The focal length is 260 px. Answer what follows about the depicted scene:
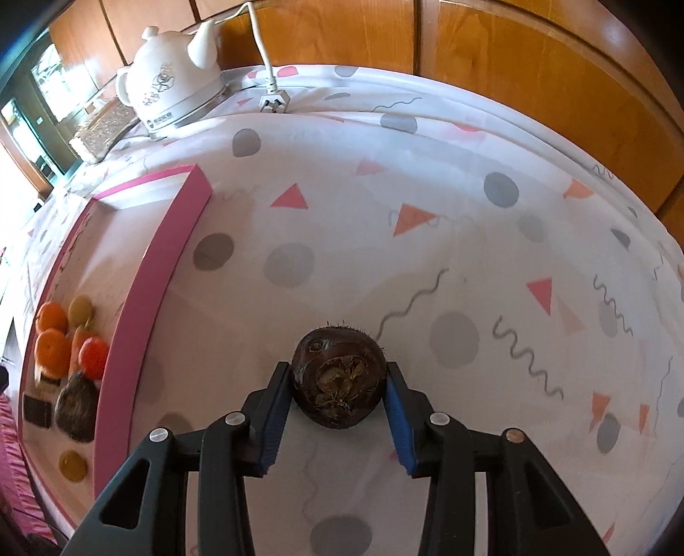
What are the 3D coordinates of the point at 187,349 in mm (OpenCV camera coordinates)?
(-87, 29, 133)

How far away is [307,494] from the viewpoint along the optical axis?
9.9 cm

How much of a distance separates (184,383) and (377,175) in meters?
0.189

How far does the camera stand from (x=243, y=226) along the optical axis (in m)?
0.165

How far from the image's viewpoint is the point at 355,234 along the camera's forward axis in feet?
0.519

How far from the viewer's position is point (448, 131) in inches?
6.36

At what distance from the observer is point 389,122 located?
0.174m

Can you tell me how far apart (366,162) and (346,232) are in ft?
0.232

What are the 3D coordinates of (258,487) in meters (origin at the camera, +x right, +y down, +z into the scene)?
(-0.039, 0.093, 0.101)

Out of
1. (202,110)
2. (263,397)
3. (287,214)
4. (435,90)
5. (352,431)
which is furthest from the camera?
(202,110)

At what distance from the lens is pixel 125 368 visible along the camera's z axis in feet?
0.369

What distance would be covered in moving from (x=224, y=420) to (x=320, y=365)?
44mm

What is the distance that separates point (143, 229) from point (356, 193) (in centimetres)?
18.2

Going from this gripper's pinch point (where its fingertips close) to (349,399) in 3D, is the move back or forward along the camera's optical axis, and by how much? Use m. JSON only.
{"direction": "back", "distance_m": 0.033}

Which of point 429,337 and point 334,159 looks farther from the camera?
point 334,159

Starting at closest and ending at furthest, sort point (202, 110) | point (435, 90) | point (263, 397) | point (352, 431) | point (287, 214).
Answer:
1. point (263, 397)
2. point (352, 431)
3. point (287, 214)
4. point (435, 90)
5. point (202, 110)

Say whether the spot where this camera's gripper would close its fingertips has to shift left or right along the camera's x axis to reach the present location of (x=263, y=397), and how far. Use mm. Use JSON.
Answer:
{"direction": "left", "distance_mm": 27}

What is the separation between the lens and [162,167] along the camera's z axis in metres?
0.213

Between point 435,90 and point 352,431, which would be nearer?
point 352,431

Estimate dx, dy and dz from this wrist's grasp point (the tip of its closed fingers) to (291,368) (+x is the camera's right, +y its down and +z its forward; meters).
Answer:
(-0.020, -0.006, -0.020)

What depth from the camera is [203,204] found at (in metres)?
0.174

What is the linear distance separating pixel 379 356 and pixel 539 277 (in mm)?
129

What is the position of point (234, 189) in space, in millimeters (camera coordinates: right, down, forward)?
(-80, -85, 182)

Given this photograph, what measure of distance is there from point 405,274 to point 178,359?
0.141m

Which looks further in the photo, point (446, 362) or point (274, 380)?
point (446, 362)

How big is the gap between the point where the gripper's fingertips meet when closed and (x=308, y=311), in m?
0.035

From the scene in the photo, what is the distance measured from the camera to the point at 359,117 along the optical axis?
0.179 meters
